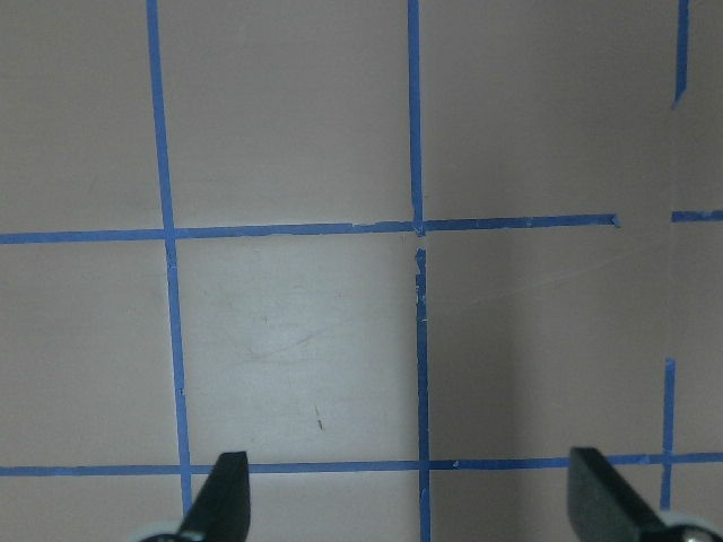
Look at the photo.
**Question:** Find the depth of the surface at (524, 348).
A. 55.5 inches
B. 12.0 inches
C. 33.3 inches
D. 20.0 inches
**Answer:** D. 20.0 inches

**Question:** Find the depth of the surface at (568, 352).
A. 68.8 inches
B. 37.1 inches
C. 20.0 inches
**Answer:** C. 20.0 inches

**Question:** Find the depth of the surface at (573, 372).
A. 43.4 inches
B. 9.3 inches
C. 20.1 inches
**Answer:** C. 20.1 inches

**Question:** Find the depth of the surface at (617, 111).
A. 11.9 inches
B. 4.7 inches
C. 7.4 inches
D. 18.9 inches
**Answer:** D. 18.9 inches

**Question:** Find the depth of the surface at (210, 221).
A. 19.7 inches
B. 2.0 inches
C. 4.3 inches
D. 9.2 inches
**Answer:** A. 19.7 inches

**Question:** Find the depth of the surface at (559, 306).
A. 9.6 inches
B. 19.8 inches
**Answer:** B. 19.8 inches

